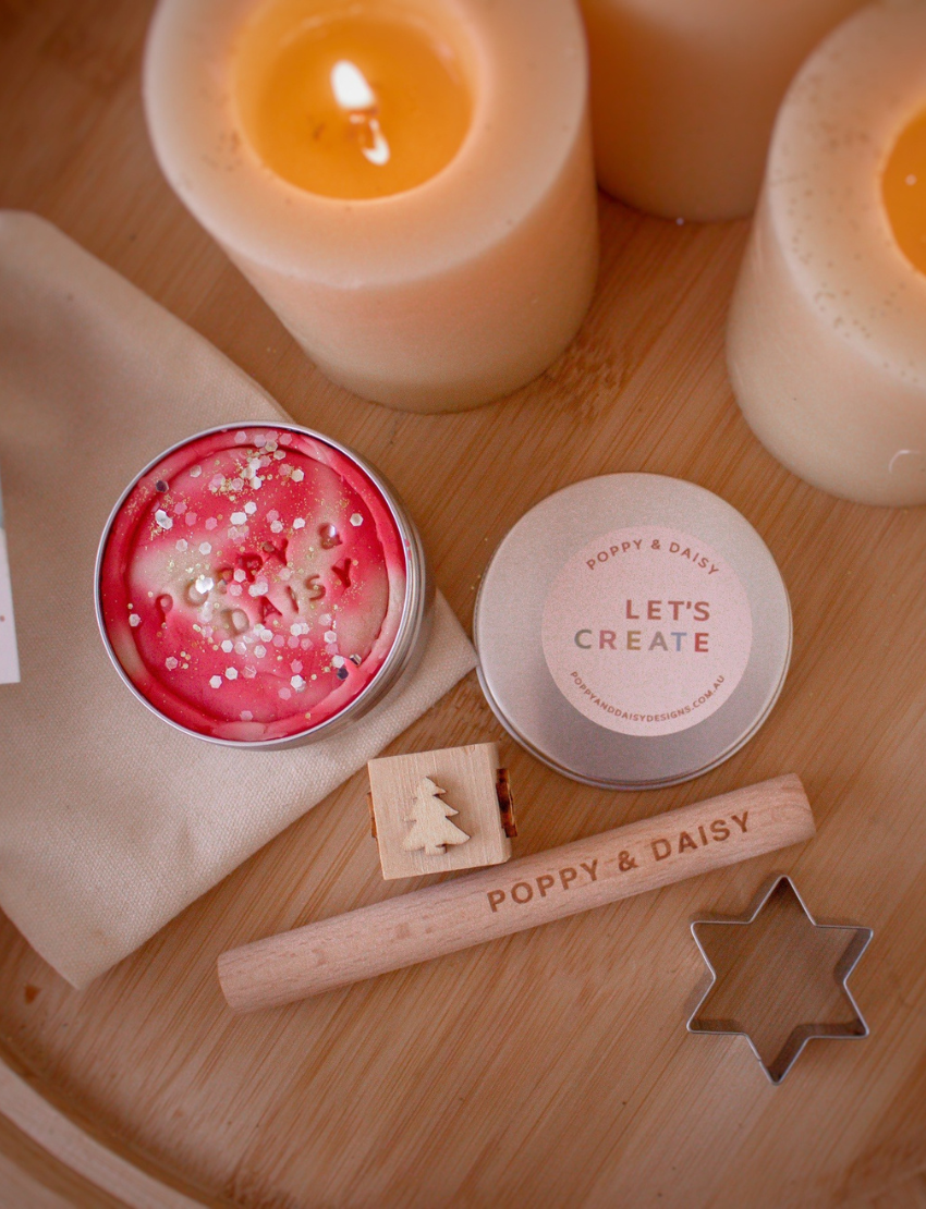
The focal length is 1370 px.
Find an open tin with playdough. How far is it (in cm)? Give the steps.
Position in the image: (260, 585)
Edge pixels: (98, 557), (427, 617)
Size in the image = √((427 - 98)² + (617 - 557)²) = 334 px
True size ≈ 8.3 cm
Depth = focal length · true size / size in the image = 1370 · 8.3 / 334 = 34.0 cm
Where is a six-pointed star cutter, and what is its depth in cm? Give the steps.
Position in the image: (802, 1029)
Edge pixels: (763, 1067), (812, 915)
Size in the image = √((812 - 763)² + (1067 - 915)²) = 160 px
True size ≈ 3.9 cm
Depth = focal length · true size / size in the image = 1370 · 3.9 / 160 = 33.4 cm
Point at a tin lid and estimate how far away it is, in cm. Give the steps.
Position in the image: (631, 631)
Edge pixels: (482, 660), (789, 602)
Size in the image = √((789 - 482)² + (660 - 602)²) = 312 px
True size ≈ 7.9 cm
Depth = focal length · true size / size in the image = 1370 · 7.9 / 312 = 34.7 cm
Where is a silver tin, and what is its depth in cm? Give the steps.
Position in the image: (403, 637)
Edge pixels: (102, 528), (427, 639)
Size in the image = √((427 - 102)² + (639 - 528)²) = 343 px
True size ≈ 8.4 cm
Depth = focal length · true size / size in the image = 1370 · 8.4 / 343 = 33.6 cm
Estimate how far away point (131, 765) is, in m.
0.35
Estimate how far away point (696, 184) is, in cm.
34.7
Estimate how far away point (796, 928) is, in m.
0.34
